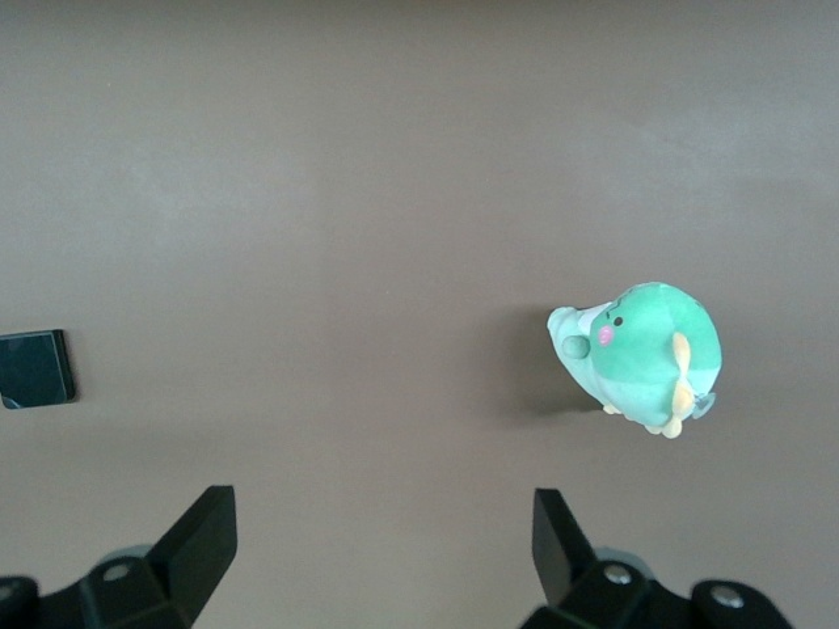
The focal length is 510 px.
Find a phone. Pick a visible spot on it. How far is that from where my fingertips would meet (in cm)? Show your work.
Where the fingertips would meet: at (389, 501), depth ≈ 16.4 cm
Phone: at (33, 368), depth ≈ 56.3 cm
Ahead = object depth - fingertip depth = 56.3 - 16.4 = 39.9 cm
Right of the fingertips ≈ -42.6 cm
Down from the fingertips ≈ -0.1 cm
Distance = sqrt(ahead^2 + right^2 + down^2) = sqrt(39.9^2 + (-42.6)^2 + (-0.1)^2) = 58.4 cm
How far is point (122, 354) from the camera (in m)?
0.579
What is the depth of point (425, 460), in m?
0.603
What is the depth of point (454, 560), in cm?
62.2
